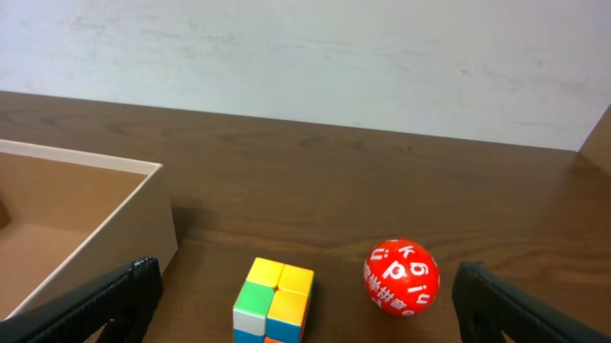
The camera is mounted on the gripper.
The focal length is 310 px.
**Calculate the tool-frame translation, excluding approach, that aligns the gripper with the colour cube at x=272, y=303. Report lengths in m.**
0.021 metres to the left, 0.104 metres down

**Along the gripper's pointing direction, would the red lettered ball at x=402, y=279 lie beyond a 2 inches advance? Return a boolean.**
True

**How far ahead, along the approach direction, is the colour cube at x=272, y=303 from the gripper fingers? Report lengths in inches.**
3.4 inches

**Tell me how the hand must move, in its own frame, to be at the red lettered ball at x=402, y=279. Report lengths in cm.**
7.7 centimetres to the right, 10.7 centimetres down, 11.2 centimetres forward

